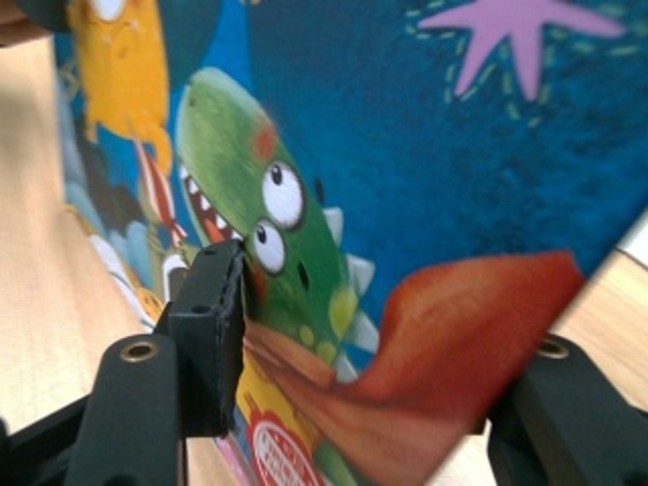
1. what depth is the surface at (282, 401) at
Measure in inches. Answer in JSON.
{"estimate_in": 3.8}
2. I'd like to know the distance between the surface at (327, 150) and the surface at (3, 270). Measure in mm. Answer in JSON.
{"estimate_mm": 204}
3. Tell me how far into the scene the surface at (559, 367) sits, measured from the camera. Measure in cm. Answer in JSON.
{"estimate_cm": 6.8}
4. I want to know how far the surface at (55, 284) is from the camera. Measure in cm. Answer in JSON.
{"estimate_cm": 19.5}
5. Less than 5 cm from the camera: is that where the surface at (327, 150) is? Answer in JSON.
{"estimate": false}
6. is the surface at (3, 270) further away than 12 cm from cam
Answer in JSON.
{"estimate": true}
